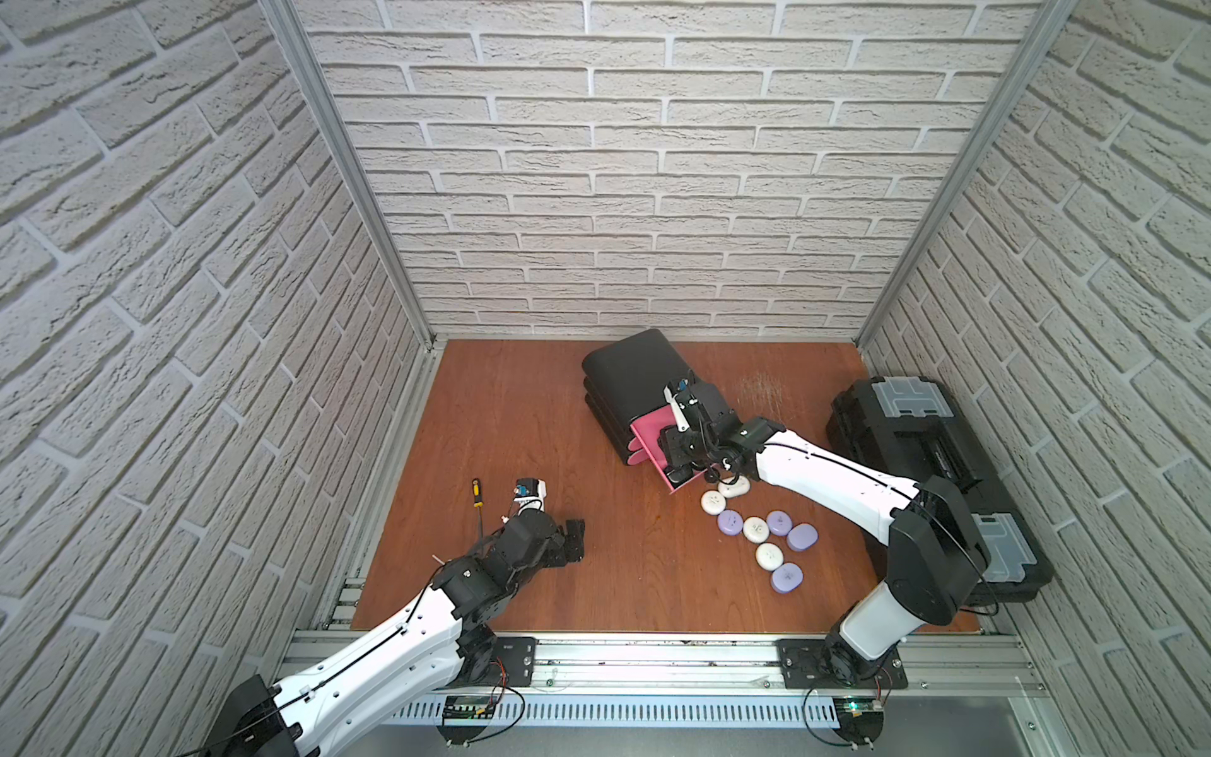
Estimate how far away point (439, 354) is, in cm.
121.8
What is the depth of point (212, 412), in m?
0.609
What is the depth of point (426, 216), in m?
0.996
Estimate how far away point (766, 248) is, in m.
1.064
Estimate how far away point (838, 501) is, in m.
0.526
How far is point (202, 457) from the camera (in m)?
0.594
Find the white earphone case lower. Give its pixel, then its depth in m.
(769, 556), 0.853 m
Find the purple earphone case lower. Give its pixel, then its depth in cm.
(786, 576), 82.6 cm
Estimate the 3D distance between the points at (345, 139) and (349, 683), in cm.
88.9
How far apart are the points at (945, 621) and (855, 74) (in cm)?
84.3
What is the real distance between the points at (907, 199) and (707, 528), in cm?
80.2
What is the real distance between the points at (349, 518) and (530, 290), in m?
0.643
